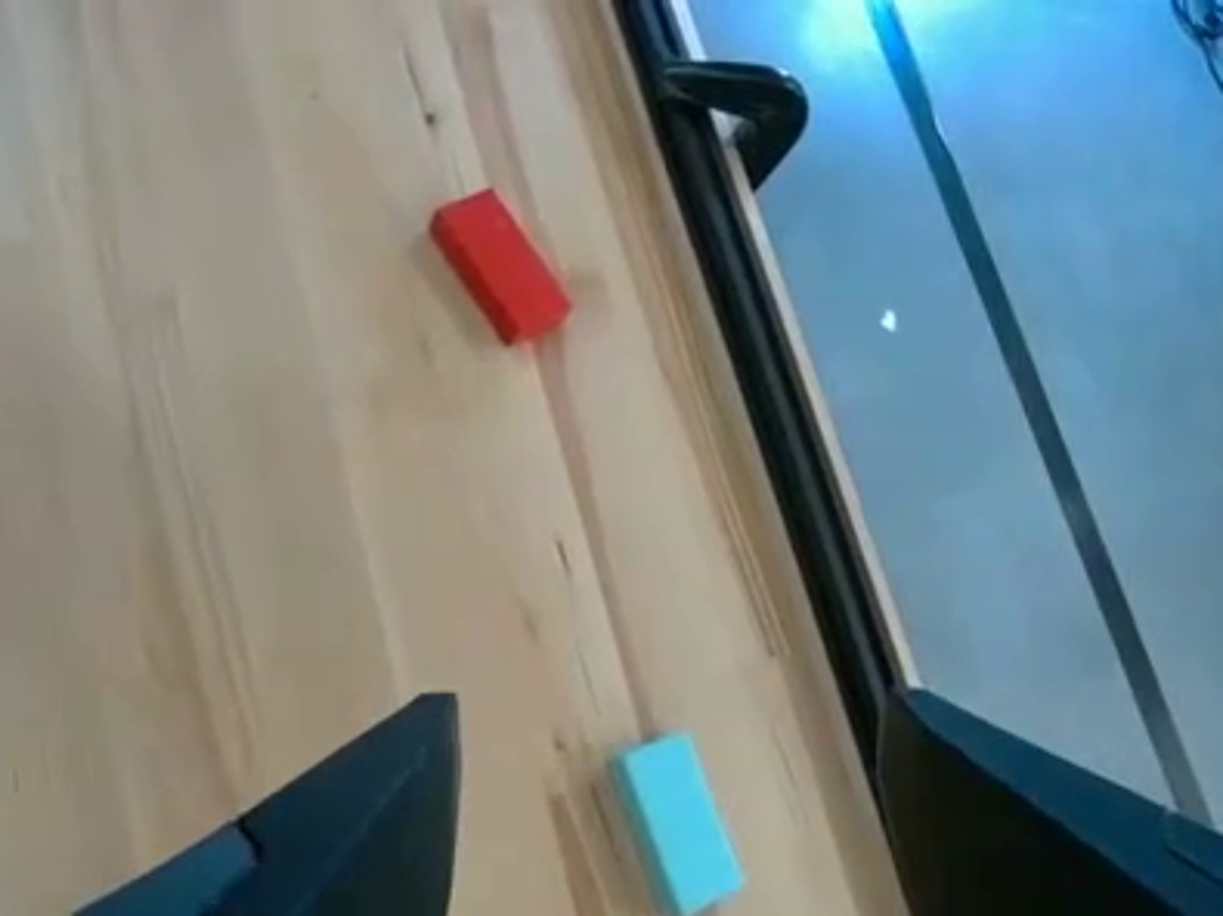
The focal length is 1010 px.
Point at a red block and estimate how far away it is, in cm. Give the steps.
Pixel: (481, 236)
Opposite edges: (455, 201), (543, 329)
Span in the image = √((543 - 455)² + (329 - 201)²) = 155 px
Physical span ≈ 6.3 cm
Distance = focal length × physical span / span in the image = 1010 × 6.3 / 155 = 41.1 cm
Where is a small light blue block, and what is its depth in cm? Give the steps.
Pixel: (661, 775)
Opposite edges: (646, 747), (707, 906)
Span in the image = √((707 - 646)² + (906 - 747)²) = 170 px
Physical span ≈ 6.0 cm
Distance = focal length × physical span / span in the image = 1010 × 6.0 / 170 = 35.6 cm
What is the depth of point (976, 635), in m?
1.643
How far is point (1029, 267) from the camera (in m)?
1.985
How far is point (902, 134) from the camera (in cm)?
194.6
